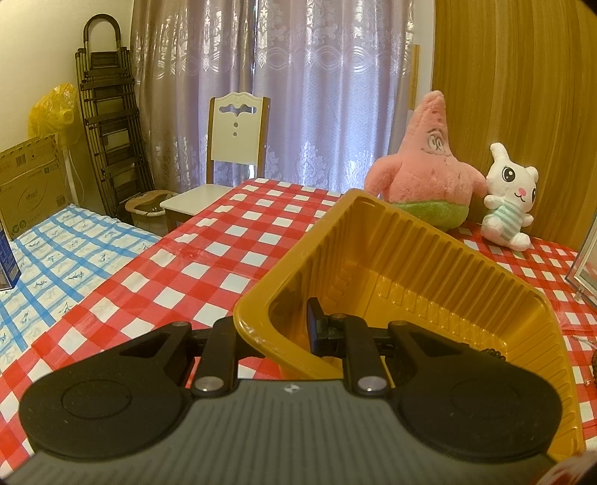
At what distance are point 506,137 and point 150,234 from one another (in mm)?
1047

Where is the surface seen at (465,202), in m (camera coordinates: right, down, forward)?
(0.288, -0.055, 0.396)

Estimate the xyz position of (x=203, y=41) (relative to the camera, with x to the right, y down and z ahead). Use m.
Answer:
(-0.514, -1.128, 1.275)

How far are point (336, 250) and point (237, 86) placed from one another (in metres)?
1.42

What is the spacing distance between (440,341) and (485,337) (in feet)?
0.78

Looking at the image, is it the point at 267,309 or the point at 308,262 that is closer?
the point at 267,309

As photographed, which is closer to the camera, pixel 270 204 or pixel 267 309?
pixel 267 309

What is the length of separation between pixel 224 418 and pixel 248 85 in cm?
154.2

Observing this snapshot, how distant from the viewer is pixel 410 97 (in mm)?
739

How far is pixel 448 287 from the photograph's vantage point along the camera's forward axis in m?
0.25

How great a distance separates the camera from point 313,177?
1.45 metres

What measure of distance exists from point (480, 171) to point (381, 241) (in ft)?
1.16

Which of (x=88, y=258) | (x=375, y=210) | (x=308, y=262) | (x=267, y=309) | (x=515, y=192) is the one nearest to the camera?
(x=267, y=309)

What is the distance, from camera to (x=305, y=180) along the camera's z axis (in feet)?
4.80

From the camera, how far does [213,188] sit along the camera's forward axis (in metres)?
1.51

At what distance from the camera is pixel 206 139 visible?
4.969 ft

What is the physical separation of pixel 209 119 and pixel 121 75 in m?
0.94

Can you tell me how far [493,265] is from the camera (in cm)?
22.5

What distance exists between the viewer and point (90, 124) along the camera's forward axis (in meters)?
1.34

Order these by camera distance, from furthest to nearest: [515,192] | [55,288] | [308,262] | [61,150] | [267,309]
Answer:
[61,150], [55,288], [515,192], [308,262], [267,309]

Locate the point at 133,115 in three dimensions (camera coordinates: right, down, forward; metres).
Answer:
(-1.158, -0.882, 1.663)

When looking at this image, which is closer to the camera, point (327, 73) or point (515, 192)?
point (515, 192)

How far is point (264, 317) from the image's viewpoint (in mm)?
114
